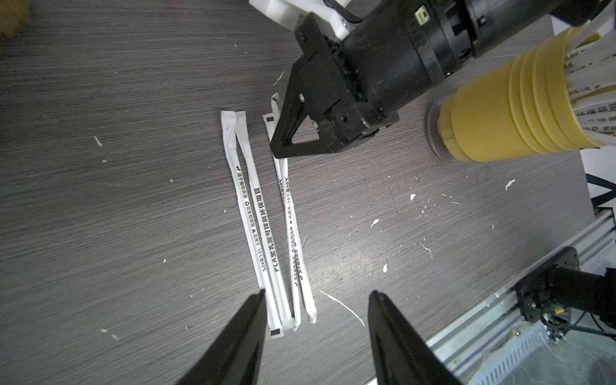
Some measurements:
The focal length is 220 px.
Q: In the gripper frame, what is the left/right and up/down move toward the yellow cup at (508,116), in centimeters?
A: 21.5 to the right; 4.3 up
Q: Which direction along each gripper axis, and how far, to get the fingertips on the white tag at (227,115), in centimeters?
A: 8.9 to the left; 4.7 up; 16.7 forward
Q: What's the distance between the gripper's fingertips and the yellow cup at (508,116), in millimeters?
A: 285
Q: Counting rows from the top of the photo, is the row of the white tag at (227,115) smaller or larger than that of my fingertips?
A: Smaller
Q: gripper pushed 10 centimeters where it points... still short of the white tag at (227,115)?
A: Yes
